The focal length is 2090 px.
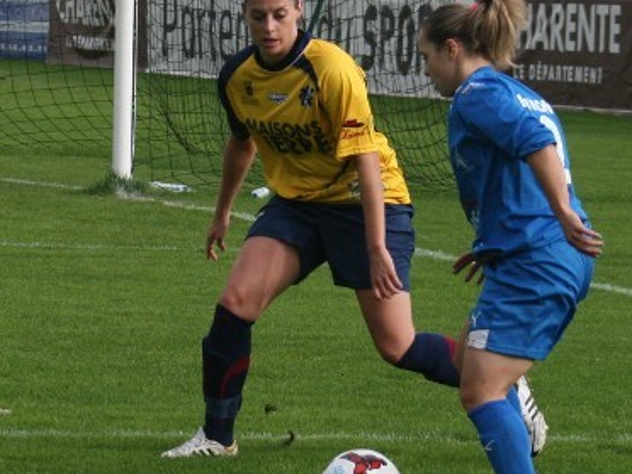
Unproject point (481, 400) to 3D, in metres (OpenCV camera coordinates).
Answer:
(0.50, 0.49, 6.29)

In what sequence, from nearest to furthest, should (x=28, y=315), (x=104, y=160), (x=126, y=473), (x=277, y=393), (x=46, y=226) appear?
(x=126, y=473)
(x=277, y=393)
(x=28, y=315)
(x=46, y=226)
(x=104, y=160)

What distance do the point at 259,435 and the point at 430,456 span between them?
0.70 meters

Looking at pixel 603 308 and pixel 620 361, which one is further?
pixel 603 308

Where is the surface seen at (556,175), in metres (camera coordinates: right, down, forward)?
(0.70, -0.18, 6.14)

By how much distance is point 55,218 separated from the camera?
1485cm

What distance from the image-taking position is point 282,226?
24.7 feet

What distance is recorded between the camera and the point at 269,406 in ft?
26.8

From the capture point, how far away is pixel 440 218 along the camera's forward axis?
16.0m

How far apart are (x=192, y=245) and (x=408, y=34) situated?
11.6m

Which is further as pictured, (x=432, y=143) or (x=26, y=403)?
(x=432, y=143)

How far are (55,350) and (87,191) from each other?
274 inches

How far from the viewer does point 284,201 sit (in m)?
7.61

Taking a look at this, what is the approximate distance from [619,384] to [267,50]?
111 inches

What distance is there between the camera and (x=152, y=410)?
8.35 meters

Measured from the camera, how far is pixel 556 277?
248 inches

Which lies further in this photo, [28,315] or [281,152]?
[28,315]

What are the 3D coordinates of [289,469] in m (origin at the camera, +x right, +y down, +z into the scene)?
(-0.09, 0.81, 7.31)

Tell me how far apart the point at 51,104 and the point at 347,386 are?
16886 millimetres

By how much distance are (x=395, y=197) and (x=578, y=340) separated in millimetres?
3077

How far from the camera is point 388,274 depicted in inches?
275

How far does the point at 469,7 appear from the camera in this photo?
6.47m

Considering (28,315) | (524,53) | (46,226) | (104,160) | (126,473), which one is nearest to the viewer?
(126,473)
